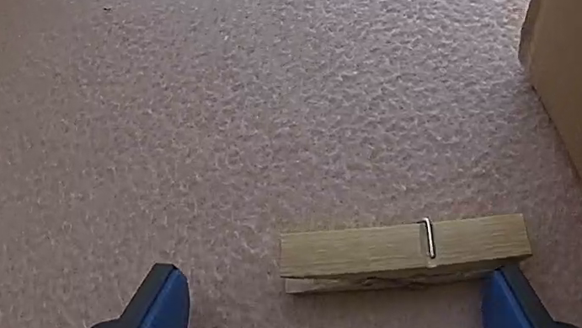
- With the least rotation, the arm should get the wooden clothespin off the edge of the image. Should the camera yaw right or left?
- left
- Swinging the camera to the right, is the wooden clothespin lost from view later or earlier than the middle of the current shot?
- later
